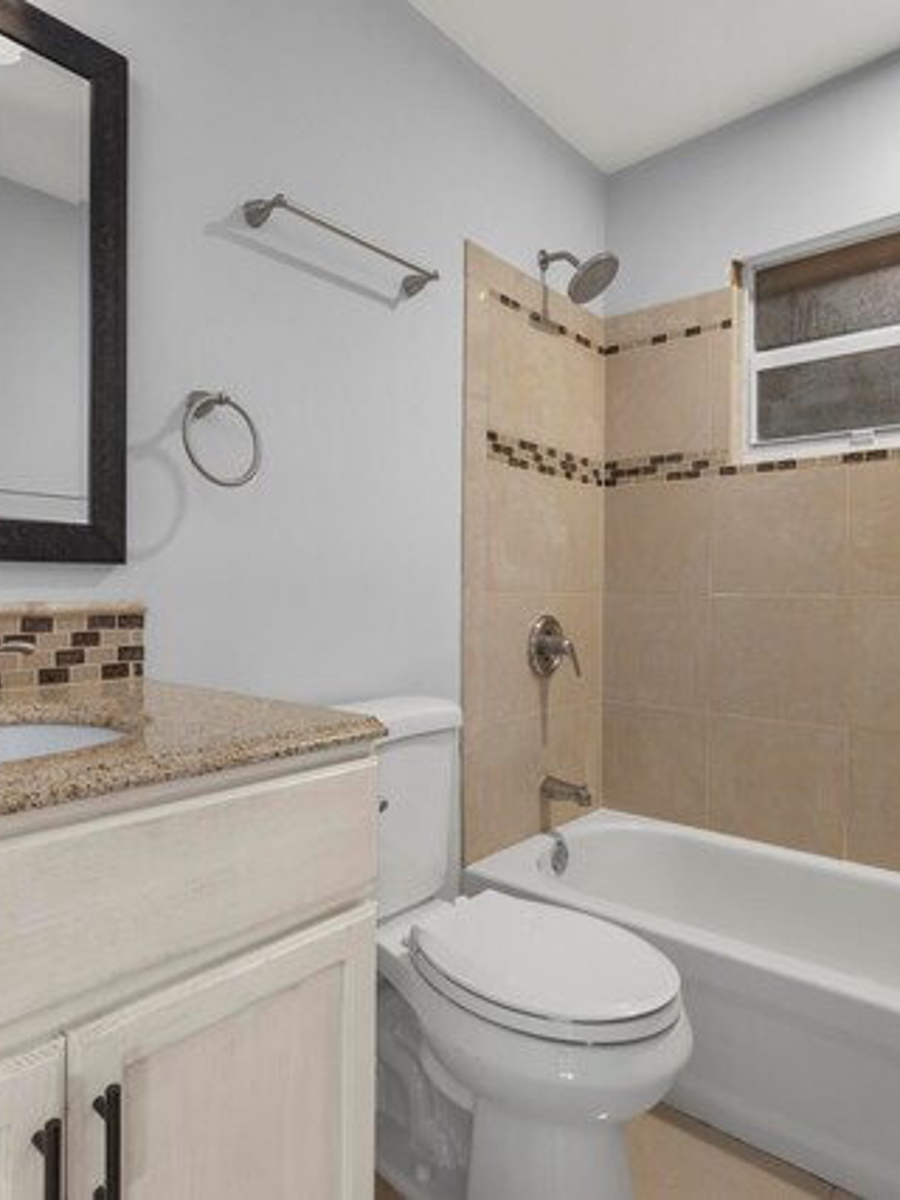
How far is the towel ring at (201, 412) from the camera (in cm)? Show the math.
Endpoints: (220, 391), (220, 488)
Real size ~ 17.5 cm
Apparent size = 488 - 391 = 97 px
Focal length ~ 770 px
Distance from the camera = focal length * real size / apparent size = 770 * 17.5 / 97 = 138.9 cm
